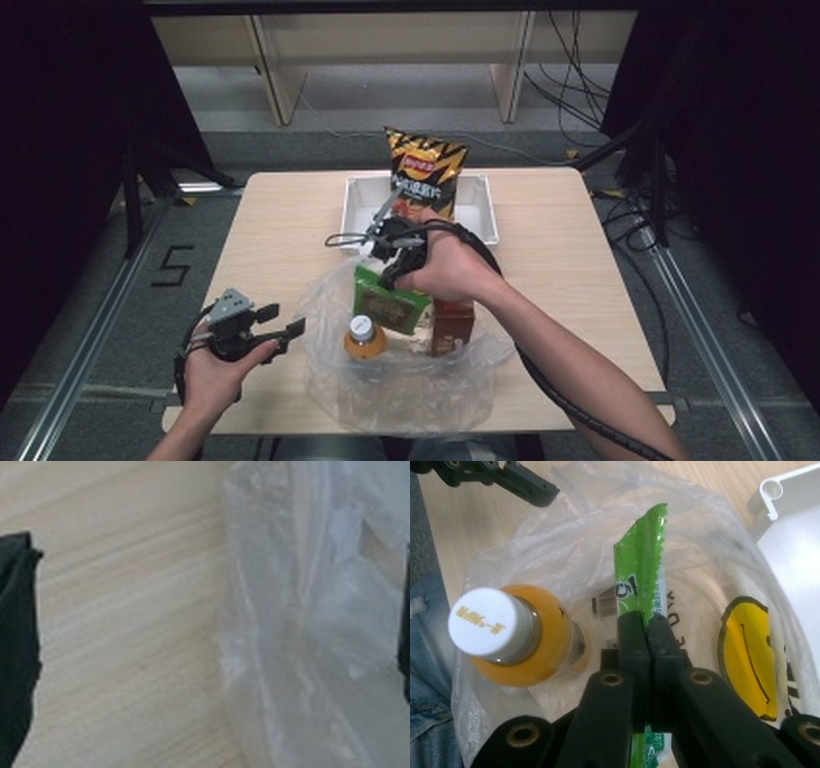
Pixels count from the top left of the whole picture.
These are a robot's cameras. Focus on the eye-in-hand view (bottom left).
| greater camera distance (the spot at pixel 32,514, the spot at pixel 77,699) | spot at pixel 32,514 |
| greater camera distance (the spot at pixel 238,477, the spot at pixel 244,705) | spot at pixel 238,477 |
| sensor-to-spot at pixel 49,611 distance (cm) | 19.5 |
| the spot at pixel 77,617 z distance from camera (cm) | 19.6 |
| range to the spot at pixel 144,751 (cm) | 17.8 |
